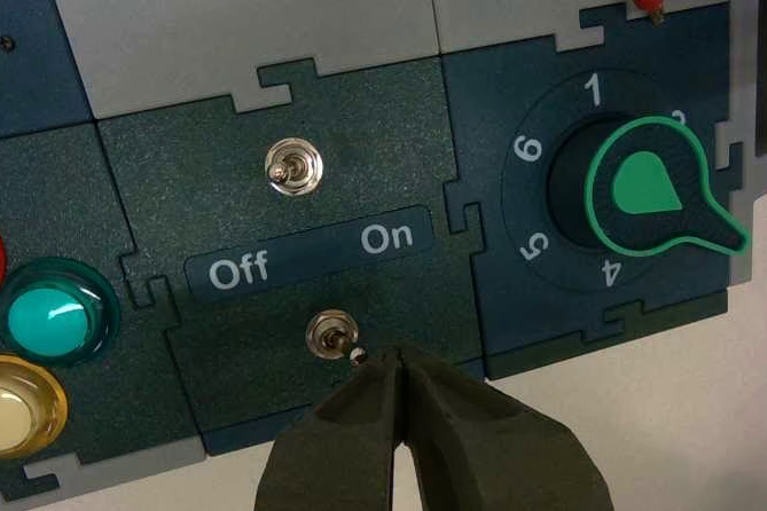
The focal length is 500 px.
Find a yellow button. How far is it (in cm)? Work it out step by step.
Location: (1, 395)
Opposite edges: (2, 355), (2, 457)
Apparent span = 457 − 355 = 102 px
Physical span ≈ 2.9 cm
Distance from the camera = focal length × physical span / apparent span = 500 × 2.9 / 102 = 14.2 cm
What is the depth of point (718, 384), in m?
0.313
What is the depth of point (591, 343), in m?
0.178
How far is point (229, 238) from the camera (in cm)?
14.6
